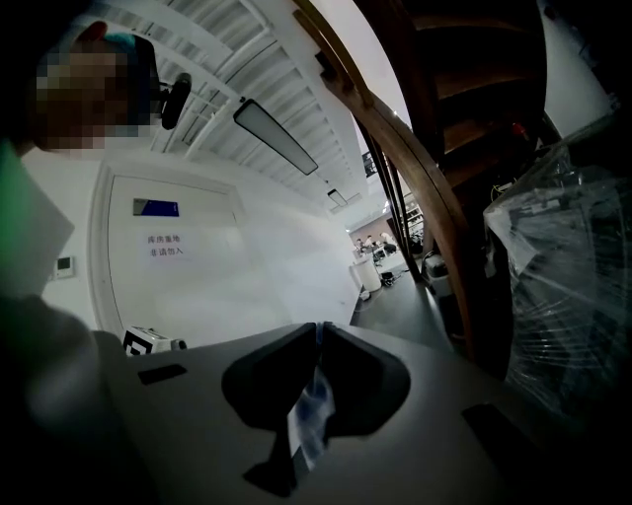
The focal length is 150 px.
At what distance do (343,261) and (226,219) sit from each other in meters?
2.589

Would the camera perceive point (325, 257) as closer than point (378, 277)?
Yes

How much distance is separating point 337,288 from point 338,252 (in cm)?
109.6

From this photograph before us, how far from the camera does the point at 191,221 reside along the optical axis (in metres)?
0.786

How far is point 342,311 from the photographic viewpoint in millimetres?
2109

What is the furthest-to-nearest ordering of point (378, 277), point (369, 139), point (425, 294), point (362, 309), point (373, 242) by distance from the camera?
point (373, 242) → point (378, 277) → point (362, 309) → point (425, 294) → point (369, 139)

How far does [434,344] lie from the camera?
1.003m

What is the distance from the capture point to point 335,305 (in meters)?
2.009

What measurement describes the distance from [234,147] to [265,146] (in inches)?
13.74

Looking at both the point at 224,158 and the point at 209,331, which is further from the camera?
the point at 224,158

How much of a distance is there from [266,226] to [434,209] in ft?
4.684

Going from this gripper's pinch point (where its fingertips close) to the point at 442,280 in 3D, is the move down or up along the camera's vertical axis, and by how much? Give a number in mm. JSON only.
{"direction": "down", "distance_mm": 144}

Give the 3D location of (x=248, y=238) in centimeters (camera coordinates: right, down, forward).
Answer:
(-61.8, -12.8, 120.5)

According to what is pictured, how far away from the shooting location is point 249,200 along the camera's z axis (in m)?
1.424

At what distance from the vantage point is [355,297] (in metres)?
2.926

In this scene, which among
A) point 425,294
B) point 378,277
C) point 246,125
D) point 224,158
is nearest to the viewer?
point 246,125

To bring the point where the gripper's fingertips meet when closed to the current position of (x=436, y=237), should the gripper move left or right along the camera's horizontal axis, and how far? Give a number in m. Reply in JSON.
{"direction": "right", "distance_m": 0.624}

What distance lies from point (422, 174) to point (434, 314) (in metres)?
1.570

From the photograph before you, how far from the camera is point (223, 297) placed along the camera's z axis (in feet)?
2.605

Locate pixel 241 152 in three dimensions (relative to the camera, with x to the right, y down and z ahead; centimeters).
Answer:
(-88.5, -113.1, 137.7)

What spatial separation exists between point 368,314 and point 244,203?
234.2 centimetres

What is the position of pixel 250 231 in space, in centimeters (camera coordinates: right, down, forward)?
(-62.8, -19.6, 125.9)

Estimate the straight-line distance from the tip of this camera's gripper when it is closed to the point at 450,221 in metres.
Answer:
0.809

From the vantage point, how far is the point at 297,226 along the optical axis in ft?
7.052

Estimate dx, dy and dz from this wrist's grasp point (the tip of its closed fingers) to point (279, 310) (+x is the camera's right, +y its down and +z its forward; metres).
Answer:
(-0.320, 0.408, 1.035)

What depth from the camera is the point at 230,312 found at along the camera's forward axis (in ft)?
2.586

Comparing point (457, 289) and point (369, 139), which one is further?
point (369, 139)
